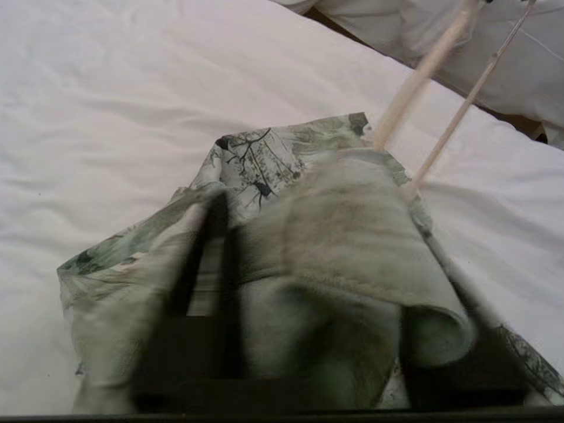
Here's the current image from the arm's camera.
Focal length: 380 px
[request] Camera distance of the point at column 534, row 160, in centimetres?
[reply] 43.1 centimetres
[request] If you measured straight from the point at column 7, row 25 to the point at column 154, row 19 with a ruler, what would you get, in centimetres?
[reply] 19.3 centimetres
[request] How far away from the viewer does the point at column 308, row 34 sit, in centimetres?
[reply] 52.5 centimetres
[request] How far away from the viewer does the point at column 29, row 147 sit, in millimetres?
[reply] 369 millimetres
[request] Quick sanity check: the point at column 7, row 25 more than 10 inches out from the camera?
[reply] yep
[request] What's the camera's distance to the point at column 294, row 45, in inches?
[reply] 19.9 inches
